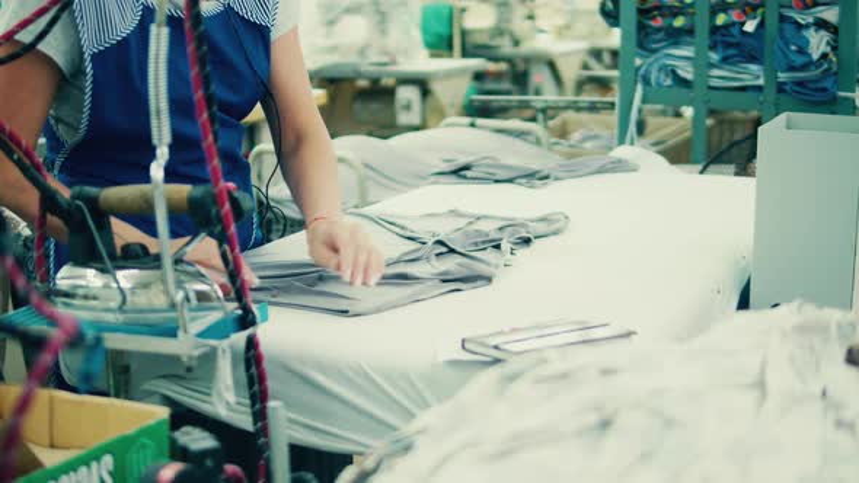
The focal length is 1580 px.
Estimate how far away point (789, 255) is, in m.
2.61
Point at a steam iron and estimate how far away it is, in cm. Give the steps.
Location: (134, 265)
Opposite edges: (57, 274), (251, 211)
Size in pixels = sqrt((251 - 57)**2 + (274 - 211)**2) = 204 px
Actual size ~ 25.1 cm
Distance from the camera = focal length * actual size / size in pixels = 1580 * 25.1 / 204 = 194.4 cm
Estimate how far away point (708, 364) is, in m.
2.01
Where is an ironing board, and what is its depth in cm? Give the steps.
Location: (569, 274)
Opposite edges: (137, 396), (753, 200)
Size in pixels = sqrt((753 - 137)**2 + (396 - 200)**2) = 646 px
Actual size ~ 101.8 cm
Distance from the camera = focal length * actual size / size in pixels = 1580 * 101.8 / 646 = 249.0 cm
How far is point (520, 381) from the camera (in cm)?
196.4
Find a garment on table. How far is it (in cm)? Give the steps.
Location: (447, 163)
Opposite edges: (270, 195), (634, 163)
Size in pixels = sqrt((634 - 270)**2 + (195 - 163)**2) = 365 px
Actual size ~ 95.6 cm
Distance from the camera = focal length * actual size / size in pixels = 1580 * 95.6 / 365 = 413.8 cm
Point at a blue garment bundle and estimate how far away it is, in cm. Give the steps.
Location: (747, 56)
Opposite edges: (644, 60), (833, 54)
Size in pixels = sqrt((833 - 644)**2 + (60 - 54)**2) = 189 px
Actual size ~ 48.7 cm
Distance from the camera = focal length * actual size / size in pixels = 1580 * 48.7 / 189 = 407.1 cm
